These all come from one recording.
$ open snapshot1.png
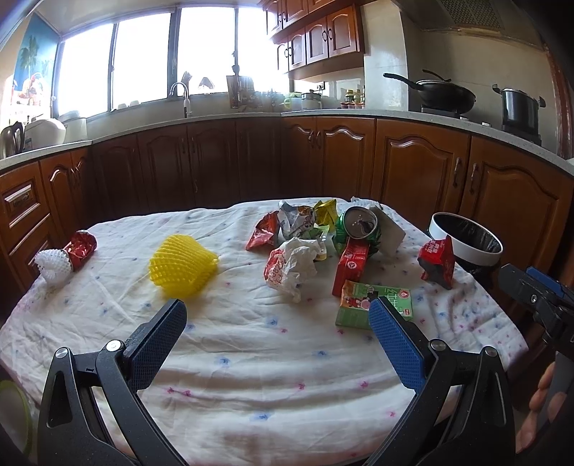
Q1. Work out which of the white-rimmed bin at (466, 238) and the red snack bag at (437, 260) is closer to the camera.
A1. The red snack bag

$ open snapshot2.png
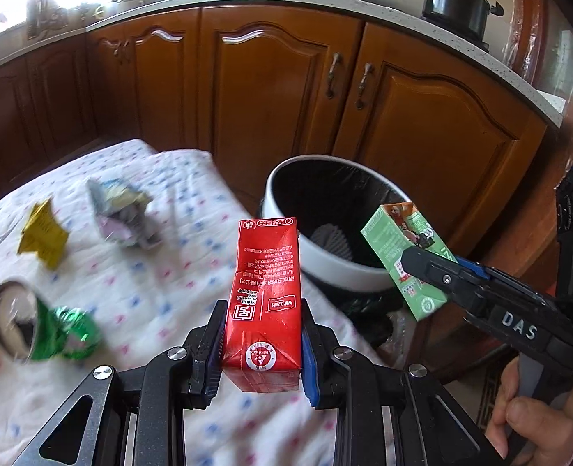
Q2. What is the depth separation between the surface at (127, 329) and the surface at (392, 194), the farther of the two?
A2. 0.176 m

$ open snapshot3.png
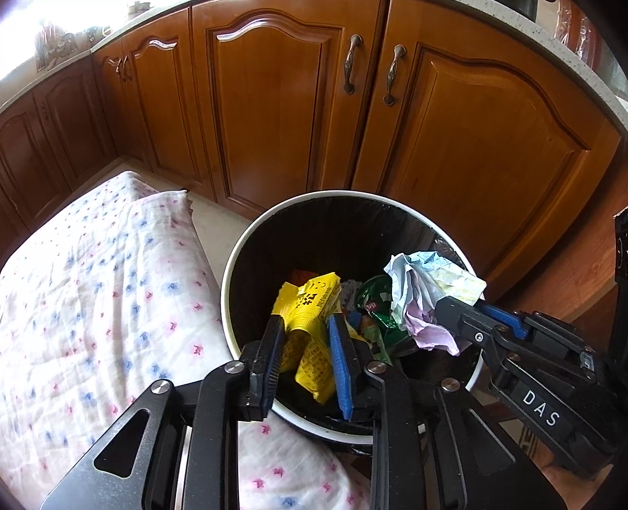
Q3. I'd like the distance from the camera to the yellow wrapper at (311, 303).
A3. 0.131 m

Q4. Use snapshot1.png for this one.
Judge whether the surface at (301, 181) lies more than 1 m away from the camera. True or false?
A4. True

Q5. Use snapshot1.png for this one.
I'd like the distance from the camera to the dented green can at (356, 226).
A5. 0.292 m

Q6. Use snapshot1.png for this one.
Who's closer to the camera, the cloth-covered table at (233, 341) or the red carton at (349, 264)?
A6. The cloth-covered table

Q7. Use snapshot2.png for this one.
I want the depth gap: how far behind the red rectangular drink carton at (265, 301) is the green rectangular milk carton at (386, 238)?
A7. 0.079 m

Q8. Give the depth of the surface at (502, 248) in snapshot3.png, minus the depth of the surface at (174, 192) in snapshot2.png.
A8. 0.129 m

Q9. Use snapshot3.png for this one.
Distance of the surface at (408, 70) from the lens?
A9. 0.284 m

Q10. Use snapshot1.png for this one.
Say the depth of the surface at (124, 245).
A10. 0.383 m

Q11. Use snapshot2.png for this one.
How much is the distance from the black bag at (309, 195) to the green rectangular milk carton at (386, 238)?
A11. 0.196 m

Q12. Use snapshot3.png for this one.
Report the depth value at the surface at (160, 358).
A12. 0.136 m

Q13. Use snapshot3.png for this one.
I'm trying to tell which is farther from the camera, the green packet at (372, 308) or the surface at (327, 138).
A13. The surface at (327, 138)

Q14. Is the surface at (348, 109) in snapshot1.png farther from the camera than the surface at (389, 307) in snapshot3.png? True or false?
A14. True

